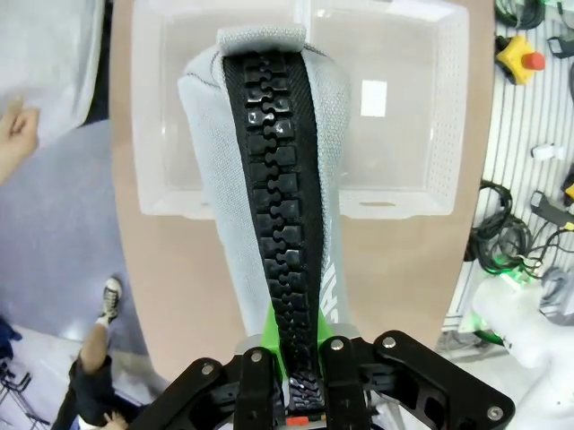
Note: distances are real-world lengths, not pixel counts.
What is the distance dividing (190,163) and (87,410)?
1421 millimetres

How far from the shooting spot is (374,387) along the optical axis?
102mm

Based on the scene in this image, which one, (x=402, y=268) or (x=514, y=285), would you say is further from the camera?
(x=514, y=285)

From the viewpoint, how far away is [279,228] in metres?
0.09

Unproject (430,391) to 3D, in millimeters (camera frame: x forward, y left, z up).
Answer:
(80, -42, -50)

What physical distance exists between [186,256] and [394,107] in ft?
1.31

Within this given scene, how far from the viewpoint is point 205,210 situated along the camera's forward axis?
41.3 centimetres

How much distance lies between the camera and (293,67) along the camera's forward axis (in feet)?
0.29

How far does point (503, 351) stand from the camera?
5.696 feet

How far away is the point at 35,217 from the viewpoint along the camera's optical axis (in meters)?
1.43

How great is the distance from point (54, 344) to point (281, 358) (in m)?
2.49

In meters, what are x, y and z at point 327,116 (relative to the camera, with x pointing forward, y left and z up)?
(0.097, -0.012, 0.032)

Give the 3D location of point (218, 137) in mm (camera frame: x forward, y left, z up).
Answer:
(134, 30, 35)

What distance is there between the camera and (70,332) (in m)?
1.73

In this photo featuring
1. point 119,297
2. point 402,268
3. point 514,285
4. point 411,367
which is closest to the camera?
point 411,367

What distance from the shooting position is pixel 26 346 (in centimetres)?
180.7

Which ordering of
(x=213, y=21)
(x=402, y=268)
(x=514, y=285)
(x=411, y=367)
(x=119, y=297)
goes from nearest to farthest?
(x=411, y=367), (x=213, y=21), (x=402, y=268), (x=514, y=285), (x=119, y=297)

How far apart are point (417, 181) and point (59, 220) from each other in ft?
5.60

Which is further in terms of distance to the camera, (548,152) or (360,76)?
(548,152)

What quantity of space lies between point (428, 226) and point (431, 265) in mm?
78

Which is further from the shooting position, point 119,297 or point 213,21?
point 119,297

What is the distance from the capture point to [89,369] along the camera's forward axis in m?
1.20

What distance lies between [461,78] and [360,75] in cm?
13.9
